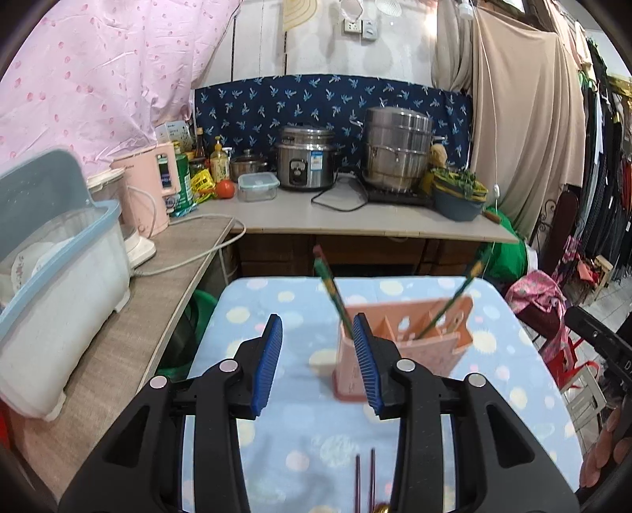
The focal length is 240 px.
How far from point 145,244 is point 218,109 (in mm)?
865

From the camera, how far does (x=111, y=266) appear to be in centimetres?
28.7

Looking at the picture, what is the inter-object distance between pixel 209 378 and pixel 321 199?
85.5cm

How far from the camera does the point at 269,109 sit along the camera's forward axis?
0.994m

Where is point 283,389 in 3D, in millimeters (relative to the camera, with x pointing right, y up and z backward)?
(-49, -198, -318)

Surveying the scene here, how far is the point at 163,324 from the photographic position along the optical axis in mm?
326

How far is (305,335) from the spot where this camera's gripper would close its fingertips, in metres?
0.301

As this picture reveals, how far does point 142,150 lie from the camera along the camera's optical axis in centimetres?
47.0

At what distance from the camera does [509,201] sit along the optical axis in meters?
1.079

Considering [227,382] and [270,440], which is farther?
[270,440]

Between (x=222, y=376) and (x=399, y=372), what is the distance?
0.060 m

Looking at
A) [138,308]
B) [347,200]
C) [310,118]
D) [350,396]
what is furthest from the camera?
[310,118]

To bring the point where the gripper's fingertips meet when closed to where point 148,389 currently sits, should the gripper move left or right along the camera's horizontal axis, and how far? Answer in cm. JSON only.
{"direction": "left", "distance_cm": 5.6}

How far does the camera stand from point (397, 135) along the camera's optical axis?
2.441 feet

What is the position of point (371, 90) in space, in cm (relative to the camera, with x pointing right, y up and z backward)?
(26.1, 78.1, -93.6)

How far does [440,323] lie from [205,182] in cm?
94.3

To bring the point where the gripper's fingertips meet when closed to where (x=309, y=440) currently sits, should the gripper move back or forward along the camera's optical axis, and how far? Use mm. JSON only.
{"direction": "forward", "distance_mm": 120}

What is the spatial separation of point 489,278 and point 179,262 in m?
1.210

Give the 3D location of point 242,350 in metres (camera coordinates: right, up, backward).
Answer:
(-0.030, -0.038, -0.089)

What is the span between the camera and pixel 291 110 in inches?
39.28

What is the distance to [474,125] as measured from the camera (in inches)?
35.49

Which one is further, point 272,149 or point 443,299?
point 272,149

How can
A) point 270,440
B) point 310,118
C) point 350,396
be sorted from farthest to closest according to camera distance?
point 310,118
point 350,396
point 270,440

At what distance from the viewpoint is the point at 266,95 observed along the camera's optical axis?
37.45 inches

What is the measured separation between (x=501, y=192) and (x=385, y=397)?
1.500 metres

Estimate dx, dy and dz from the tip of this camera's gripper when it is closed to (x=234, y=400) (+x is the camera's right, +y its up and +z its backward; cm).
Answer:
(-2.5, -1.0, 6.8)

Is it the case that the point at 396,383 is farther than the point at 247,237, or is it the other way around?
the point at 247,237
